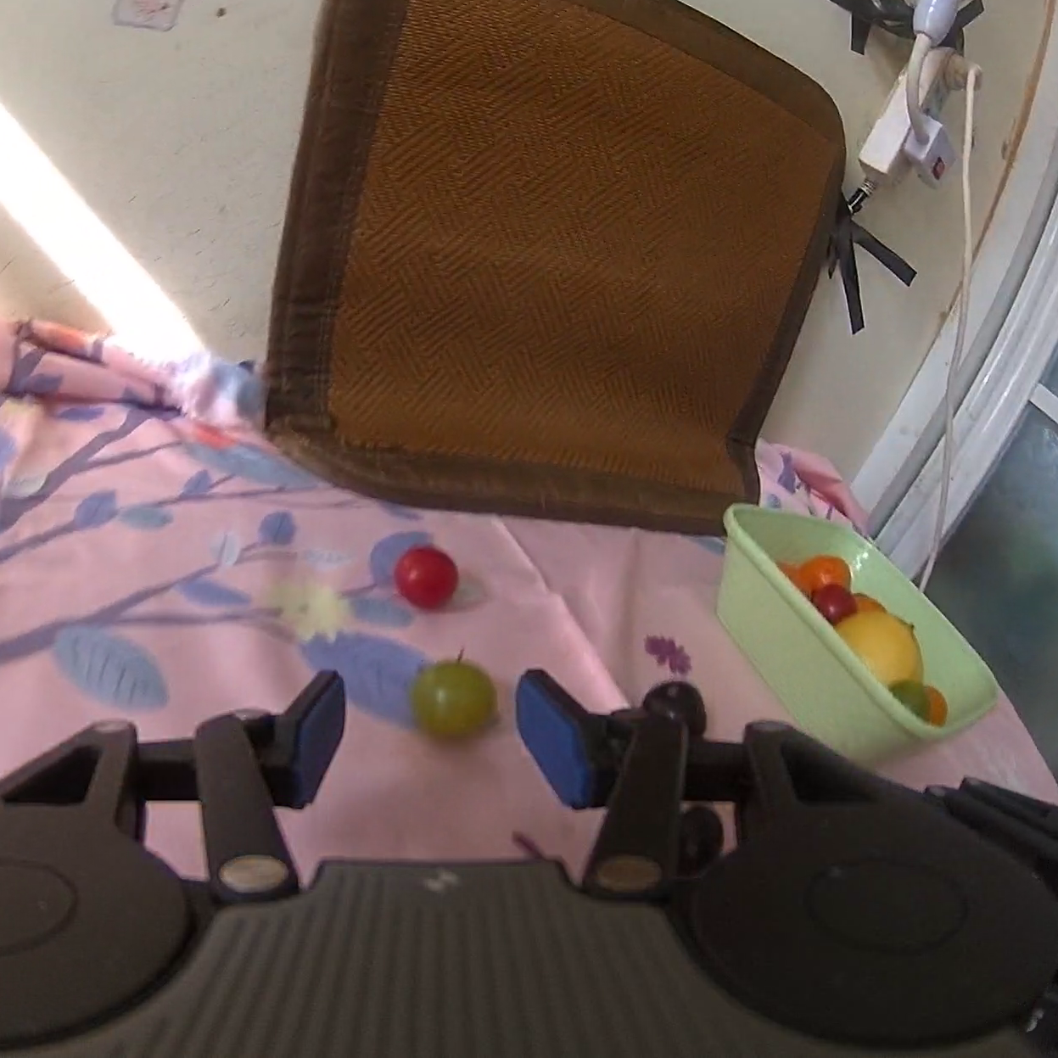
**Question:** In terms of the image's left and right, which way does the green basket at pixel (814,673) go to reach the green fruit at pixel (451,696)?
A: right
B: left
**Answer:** B

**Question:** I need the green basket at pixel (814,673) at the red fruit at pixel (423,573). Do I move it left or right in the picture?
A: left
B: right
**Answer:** A

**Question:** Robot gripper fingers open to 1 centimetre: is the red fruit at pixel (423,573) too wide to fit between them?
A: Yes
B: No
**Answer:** A

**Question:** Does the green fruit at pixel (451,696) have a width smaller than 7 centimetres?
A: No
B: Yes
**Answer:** B

